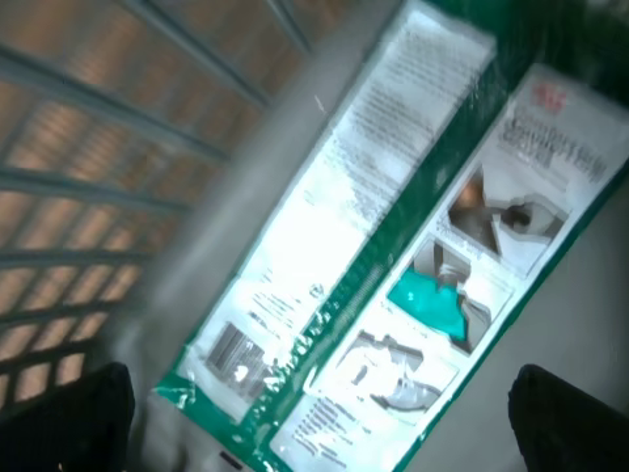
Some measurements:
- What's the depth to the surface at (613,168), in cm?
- approx. 19.4 cm
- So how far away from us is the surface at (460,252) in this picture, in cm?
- approx. 20.7 cm
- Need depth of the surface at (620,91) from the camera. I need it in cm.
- approx. 19.2 cm
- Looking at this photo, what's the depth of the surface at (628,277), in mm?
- approx. 194 mm
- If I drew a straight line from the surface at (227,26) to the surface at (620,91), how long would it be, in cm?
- approx. 17.6 cm
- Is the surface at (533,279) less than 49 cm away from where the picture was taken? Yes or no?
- yes
